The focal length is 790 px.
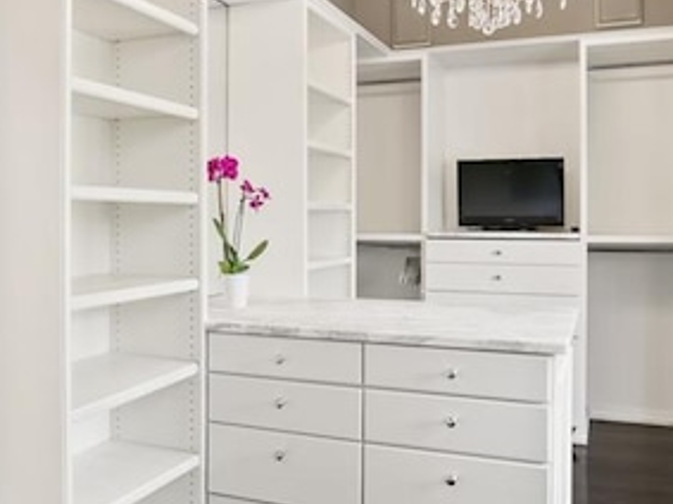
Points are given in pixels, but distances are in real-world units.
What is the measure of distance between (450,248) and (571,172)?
0.93 meters

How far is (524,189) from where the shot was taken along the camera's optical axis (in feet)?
15.8

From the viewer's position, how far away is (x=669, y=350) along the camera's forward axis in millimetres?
4982

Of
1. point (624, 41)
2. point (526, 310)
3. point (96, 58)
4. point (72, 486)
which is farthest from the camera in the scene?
point (624, 41)

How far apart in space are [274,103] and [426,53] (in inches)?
64.0

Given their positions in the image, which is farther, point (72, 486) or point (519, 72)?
point (519, 72)

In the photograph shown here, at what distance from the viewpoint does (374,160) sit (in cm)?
530

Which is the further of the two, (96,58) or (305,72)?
(305,72)

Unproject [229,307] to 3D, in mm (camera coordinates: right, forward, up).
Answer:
(-408, 2931, -208)

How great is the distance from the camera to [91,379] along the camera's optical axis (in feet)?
7.34

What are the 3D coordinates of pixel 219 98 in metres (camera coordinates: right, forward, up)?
(-0.55, 3.60, 0.72)

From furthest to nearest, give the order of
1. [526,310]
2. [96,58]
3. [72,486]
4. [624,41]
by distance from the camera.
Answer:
[624,41] → [526,310] → [96,58] → [72,486]

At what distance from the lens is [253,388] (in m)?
2.57

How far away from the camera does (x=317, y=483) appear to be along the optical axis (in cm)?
251

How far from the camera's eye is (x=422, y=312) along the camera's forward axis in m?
2.88

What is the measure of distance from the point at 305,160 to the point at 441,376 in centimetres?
142

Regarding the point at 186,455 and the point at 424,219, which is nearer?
the point at 186,455

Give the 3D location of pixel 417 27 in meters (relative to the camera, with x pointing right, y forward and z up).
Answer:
(0.51, 5.13, 1.45)

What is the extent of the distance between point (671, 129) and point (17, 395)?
4.19 meters

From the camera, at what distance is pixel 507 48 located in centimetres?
472

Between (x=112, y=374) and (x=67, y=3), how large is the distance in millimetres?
1081

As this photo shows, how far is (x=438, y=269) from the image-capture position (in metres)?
4.69

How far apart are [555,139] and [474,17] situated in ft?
7.27
